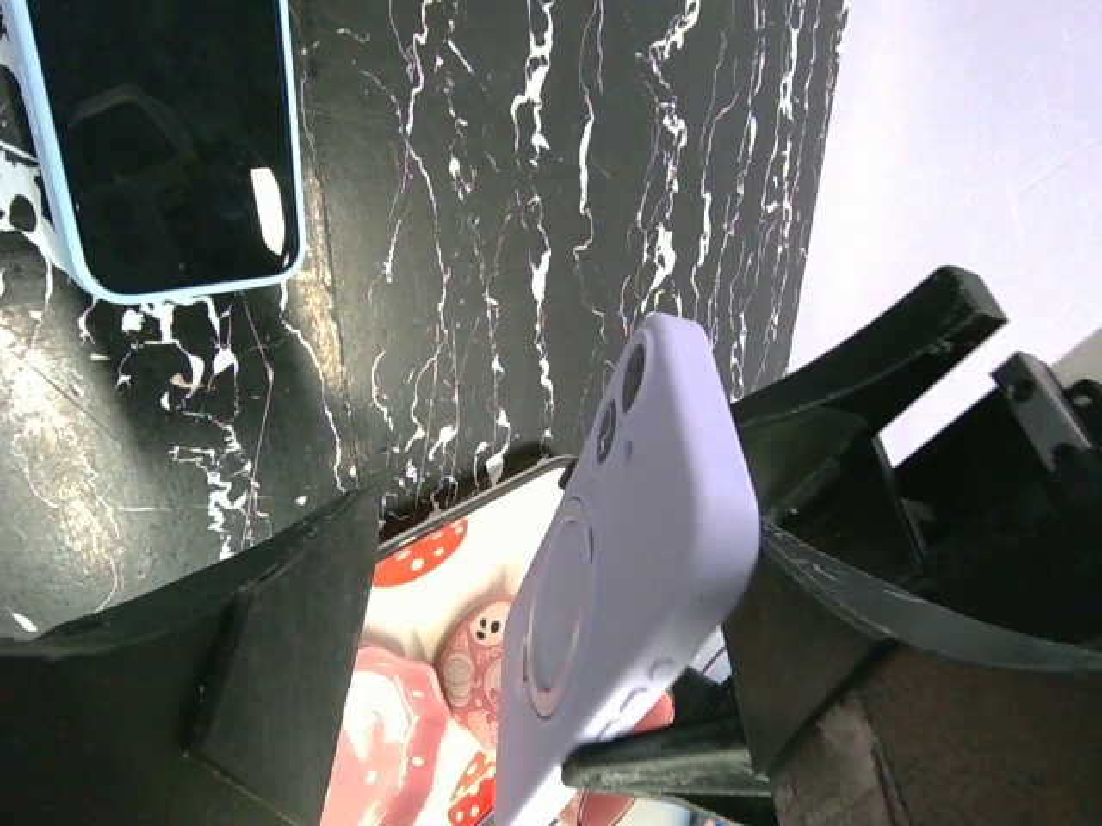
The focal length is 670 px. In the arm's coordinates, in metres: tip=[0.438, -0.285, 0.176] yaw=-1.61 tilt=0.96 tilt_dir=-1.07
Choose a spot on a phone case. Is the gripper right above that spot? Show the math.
Phone case: at (28, 55)
Spot straight below the gripper: (544, 506)
Gap right in the picture ≈ -0.034 m
Gap up in the picture ≈ 0.092 m
Picture right, in the arm's axes = (cos(yaw), sin(yaw)) = (cos(-1.61), sin(-1.61)) = (-0.039, -0.999)
Picture up, in the arm's axes = (-sin(yaw), cos(yaw)) = (0.999, -0.039)
Move = gap right * picture right + gap up * picture up = -0.034 * (-0.039, -0.999) + 0.092 * (0.999, -0.039) = (0.093, 0.030) m
Target = tip + move = (0.438, -0.285) + (0.093, 0.030) = (0.531, -0.255) m
Length of the move = sqrt(0.093^2 + 0.030^2) = 0.098 m
Lined up (within 0.02 m)? 0.098 >= 0.02, so no
